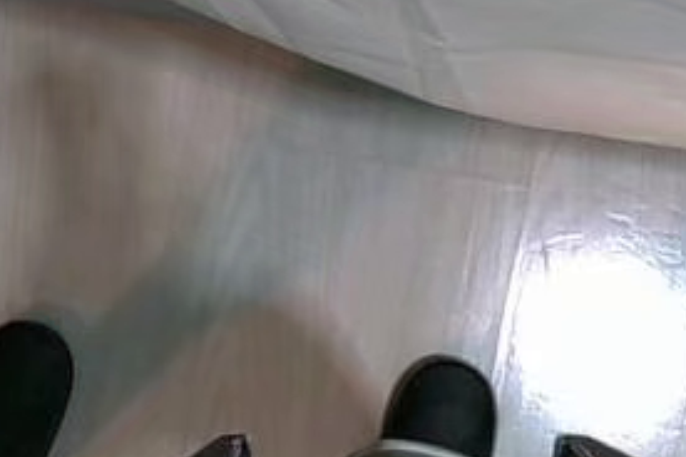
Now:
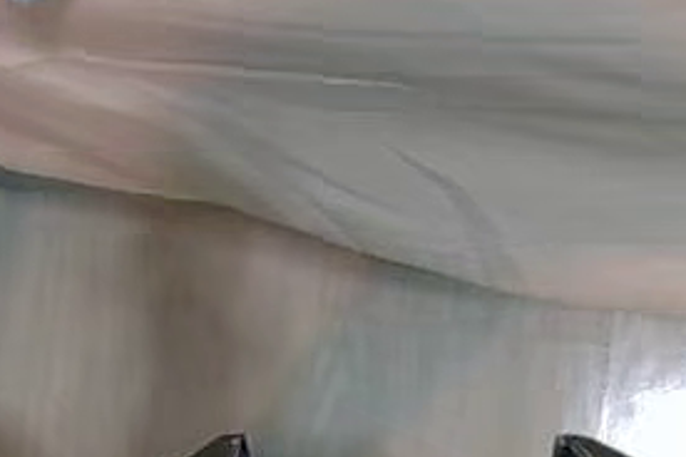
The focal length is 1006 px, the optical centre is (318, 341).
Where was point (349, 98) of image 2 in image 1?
out of view
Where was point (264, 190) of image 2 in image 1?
out of view
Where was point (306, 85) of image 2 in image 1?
out of view
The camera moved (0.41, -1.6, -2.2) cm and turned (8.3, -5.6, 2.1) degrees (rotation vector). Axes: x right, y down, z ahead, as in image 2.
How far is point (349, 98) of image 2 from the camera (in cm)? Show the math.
Match in image 1: out of view, so can't triangulate
Depth: about 27.9 cm
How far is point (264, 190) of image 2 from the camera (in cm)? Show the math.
Match in image 1: out of view, so can't triangulate
Depth: about 34.0 cm
